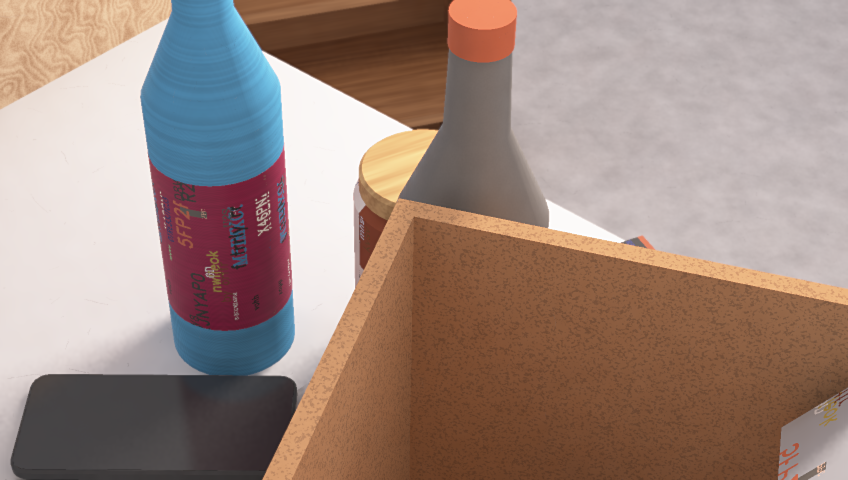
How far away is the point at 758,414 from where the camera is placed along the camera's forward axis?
66.1 cm

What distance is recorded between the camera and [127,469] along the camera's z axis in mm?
801

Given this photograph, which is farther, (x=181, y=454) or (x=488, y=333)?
(x=181, y=454)

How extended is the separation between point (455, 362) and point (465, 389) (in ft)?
0.061

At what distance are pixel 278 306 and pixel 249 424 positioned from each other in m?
0.073

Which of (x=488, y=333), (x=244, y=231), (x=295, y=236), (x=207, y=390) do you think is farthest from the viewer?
(x=295, y=236)

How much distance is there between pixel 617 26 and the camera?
2.599 m

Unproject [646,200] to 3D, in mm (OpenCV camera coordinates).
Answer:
(348, -62, 2226)

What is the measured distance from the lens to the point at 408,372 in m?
0.705

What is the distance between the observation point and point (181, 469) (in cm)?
80.2

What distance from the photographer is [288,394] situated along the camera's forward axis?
846 millimetres

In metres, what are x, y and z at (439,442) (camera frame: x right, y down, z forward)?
(0.008, 0.105, 0.739)

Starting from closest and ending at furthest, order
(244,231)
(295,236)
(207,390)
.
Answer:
(244,231) → (207,390) → (295,236)

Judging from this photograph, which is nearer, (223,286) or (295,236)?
(223,286)

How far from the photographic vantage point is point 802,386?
2.107ft

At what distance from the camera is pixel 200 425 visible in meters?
0.826

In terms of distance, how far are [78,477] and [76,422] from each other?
0.038 metres

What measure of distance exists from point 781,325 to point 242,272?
32.3cm

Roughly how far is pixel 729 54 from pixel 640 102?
0.231 metres

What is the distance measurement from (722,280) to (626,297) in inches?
1.77

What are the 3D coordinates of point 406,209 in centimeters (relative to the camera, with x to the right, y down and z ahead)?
(-0.8, -1.4, 64.7)

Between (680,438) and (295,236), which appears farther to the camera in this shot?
(295,236)

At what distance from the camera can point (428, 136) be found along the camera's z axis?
2.687 feet
